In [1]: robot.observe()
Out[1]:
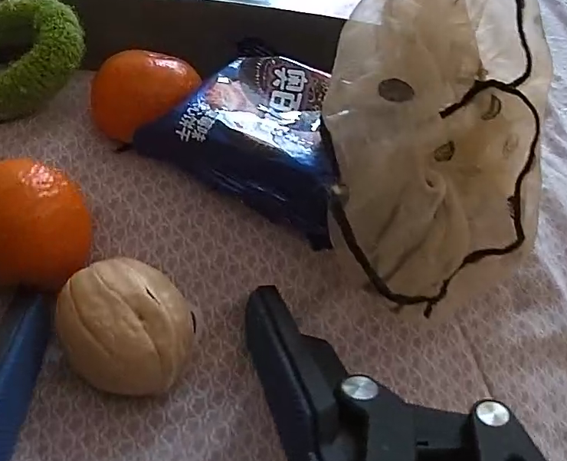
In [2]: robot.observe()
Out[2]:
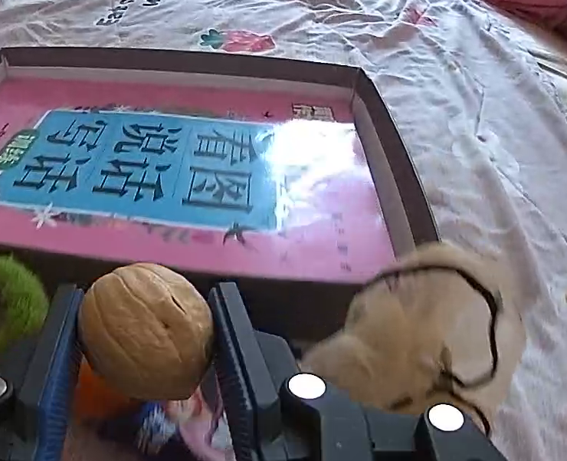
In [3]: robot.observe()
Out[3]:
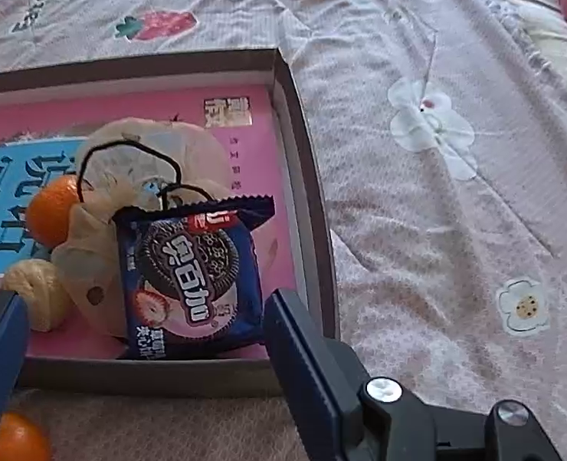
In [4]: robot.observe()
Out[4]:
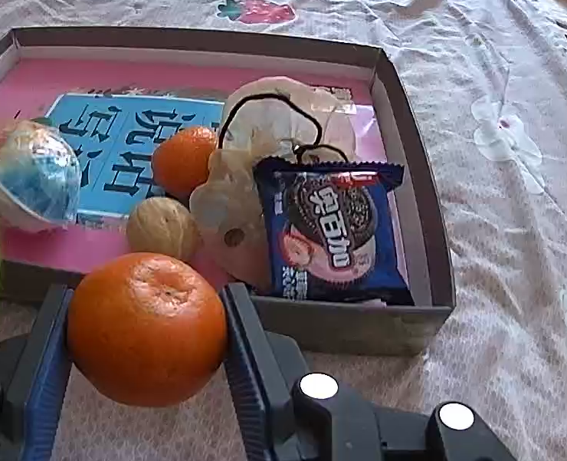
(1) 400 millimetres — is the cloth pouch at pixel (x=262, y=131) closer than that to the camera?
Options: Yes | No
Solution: Yes
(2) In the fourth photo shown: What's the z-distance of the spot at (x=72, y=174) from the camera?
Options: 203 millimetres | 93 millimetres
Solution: 203 millimetres
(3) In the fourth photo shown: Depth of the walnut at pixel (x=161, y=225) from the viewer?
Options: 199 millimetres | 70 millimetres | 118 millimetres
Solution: 199 millimetres
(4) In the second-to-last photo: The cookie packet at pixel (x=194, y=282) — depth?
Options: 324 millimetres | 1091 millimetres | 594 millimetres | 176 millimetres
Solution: 176 millimetres
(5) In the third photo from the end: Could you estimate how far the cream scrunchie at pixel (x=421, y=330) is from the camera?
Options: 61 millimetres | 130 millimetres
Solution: 130 millimetres
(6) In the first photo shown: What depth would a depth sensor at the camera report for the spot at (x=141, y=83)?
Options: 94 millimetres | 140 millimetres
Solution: 140 millimetres
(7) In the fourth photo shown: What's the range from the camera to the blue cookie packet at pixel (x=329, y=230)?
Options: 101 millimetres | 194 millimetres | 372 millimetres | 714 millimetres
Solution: 194 millimetres
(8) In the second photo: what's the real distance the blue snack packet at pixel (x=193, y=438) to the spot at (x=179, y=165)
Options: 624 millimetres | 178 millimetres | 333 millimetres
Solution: 178 millimetres
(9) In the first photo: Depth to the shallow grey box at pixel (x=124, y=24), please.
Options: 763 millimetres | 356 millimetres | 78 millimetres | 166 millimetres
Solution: 166 millimetres
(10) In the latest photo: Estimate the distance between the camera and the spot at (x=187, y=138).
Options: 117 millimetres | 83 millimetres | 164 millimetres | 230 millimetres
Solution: 230 millimetres
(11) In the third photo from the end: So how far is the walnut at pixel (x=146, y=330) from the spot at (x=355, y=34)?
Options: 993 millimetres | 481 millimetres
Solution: 481 millimetres
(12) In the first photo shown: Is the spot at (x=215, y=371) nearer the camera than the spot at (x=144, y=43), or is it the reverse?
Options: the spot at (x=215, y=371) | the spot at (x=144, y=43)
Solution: the spot at (x=215, y=371)
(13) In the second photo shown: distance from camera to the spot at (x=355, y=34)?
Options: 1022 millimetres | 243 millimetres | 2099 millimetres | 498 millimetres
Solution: 498 millimetres
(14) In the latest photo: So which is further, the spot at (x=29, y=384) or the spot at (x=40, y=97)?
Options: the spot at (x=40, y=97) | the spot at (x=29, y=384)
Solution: the spot at (x=40, y=97)
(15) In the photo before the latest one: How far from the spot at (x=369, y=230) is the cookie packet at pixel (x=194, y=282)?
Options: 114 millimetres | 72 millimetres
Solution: 114 millimetres
